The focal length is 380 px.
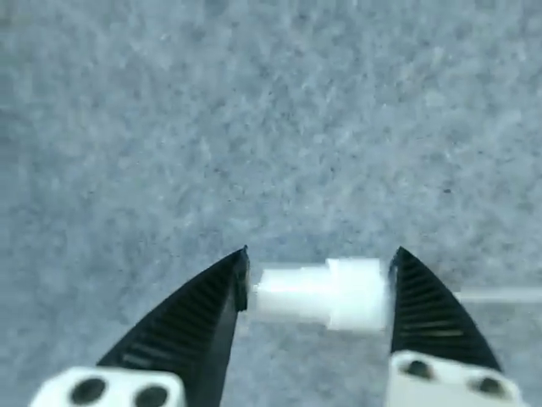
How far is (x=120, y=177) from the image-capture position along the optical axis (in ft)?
0.47

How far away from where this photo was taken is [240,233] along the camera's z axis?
0.489 ft

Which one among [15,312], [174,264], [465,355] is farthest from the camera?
[15,312]

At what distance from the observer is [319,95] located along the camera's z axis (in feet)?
0.41

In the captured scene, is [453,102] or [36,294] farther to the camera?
[36,294]

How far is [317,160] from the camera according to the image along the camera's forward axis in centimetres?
13.4

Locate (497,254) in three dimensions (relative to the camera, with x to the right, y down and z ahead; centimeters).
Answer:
(8.4, 1.9, 14.2)

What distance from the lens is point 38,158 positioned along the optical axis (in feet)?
0.47

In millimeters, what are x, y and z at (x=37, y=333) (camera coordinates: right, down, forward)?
(-111, 62, 183)

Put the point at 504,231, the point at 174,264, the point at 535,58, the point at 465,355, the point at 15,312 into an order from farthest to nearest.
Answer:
the point at 15,312, the point at 174,264, the point at 504,231, the point at 535,58, the point at 465,355

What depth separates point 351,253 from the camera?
0.484 feet

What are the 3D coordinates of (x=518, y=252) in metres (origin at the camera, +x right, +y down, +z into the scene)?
(0.091, 0.018, 0.141)

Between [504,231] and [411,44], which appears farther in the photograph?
[504,231]

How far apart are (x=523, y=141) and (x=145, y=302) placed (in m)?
0.16

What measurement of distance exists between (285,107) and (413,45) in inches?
1.68

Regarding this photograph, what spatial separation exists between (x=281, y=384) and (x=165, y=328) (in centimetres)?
10.8

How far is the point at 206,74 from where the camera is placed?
125mm

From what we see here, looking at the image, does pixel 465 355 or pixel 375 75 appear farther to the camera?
pixel 375 75

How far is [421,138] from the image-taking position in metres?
0.13

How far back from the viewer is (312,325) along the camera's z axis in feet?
0.54

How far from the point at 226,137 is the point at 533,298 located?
13.2 cm

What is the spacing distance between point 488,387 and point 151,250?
12.4 centimetres

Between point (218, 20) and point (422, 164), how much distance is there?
8.1cm
